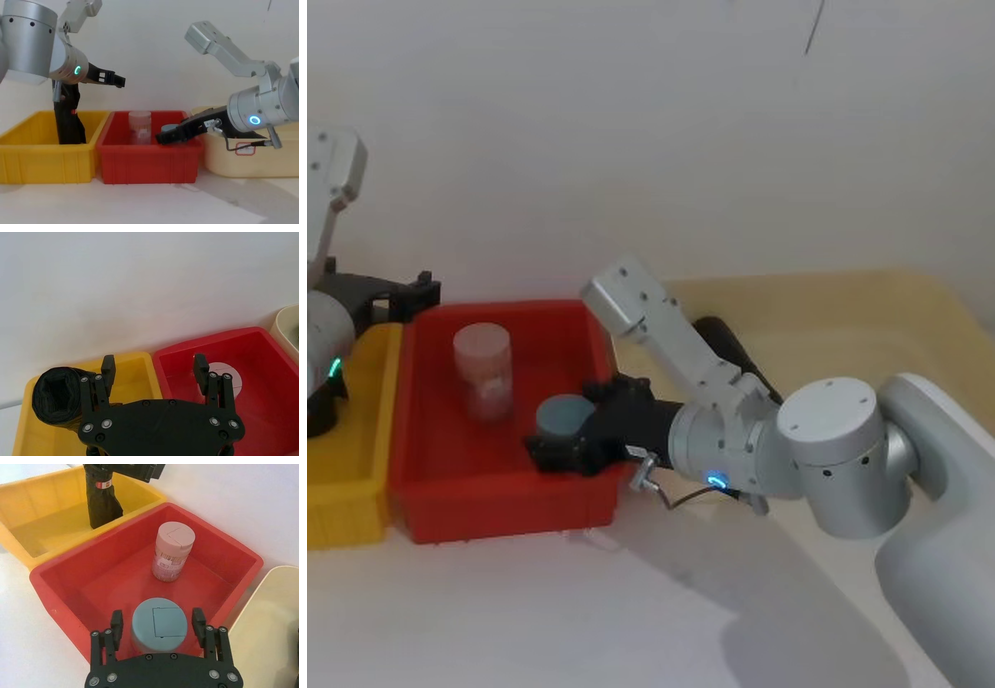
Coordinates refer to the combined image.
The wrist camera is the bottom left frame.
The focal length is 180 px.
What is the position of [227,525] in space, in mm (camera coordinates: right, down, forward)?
(123, -80, 291)

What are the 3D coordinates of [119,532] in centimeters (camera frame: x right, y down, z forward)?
(-4.1, -5.8, 24.8)

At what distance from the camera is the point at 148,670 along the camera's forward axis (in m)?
0.105

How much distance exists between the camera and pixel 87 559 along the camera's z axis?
232 mm

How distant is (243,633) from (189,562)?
0.449ft

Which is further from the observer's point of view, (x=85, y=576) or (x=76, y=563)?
(x=85, y=576)

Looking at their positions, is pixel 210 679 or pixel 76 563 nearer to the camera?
pixel 210 679

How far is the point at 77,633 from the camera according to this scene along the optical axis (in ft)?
0.525

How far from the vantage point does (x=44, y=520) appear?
333 millimetres

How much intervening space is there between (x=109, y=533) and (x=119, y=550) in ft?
0.126

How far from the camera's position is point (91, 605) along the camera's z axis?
24.9 cm

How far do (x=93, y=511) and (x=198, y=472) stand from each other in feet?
0.577

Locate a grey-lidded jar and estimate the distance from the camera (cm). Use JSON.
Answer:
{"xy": [159, 625], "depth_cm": 15.8}

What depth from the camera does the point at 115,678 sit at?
0.101 m

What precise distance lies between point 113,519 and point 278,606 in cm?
30.2

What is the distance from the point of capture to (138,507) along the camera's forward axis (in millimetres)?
356

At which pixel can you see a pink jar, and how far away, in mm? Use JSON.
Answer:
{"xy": [171, 552], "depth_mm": 235}

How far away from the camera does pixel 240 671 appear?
0.227 metres

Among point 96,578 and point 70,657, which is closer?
point 70,657
